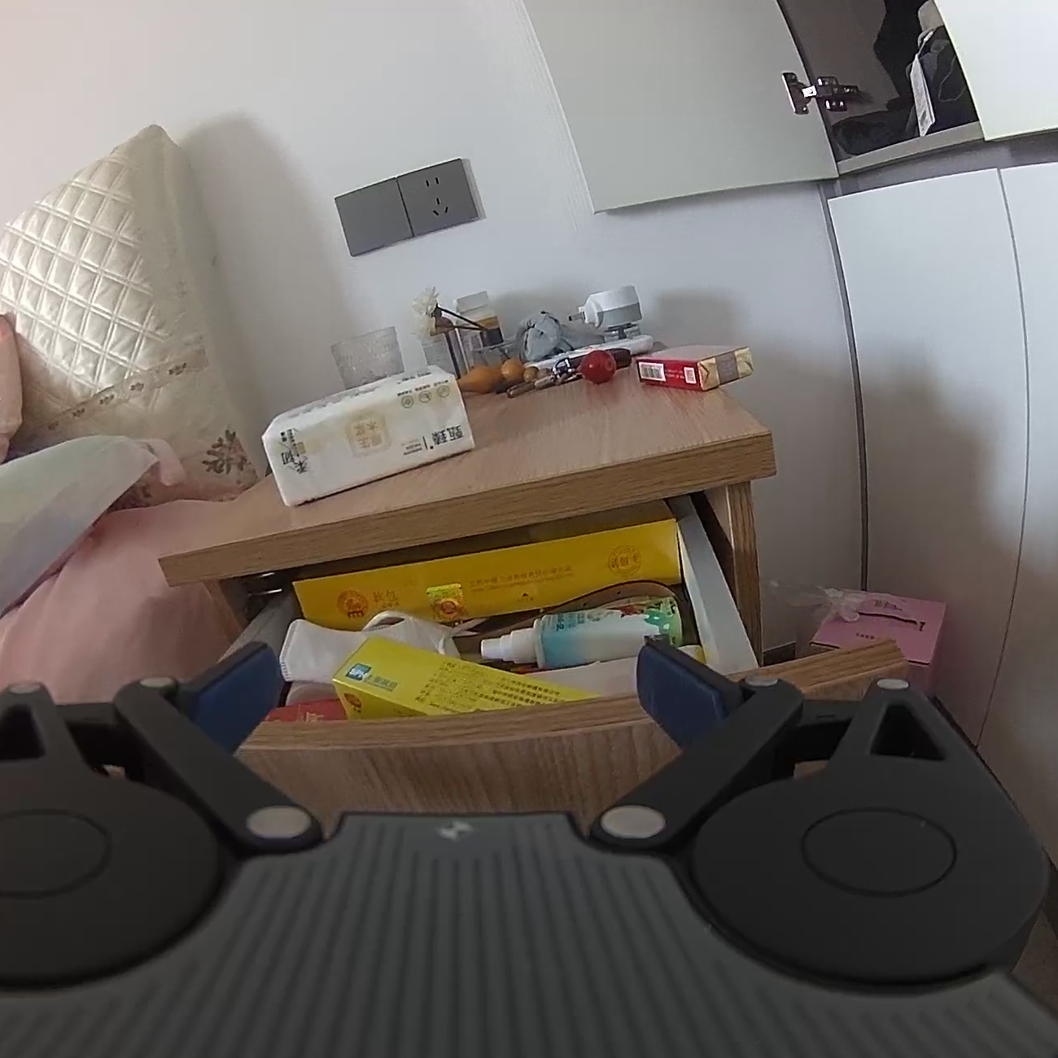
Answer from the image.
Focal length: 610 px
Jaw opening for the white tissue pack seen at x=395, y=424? 0.063 meters.
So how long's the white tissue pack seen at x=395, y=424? 0.135 meters.
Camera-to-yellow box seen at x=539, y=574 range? 0.409 meters.
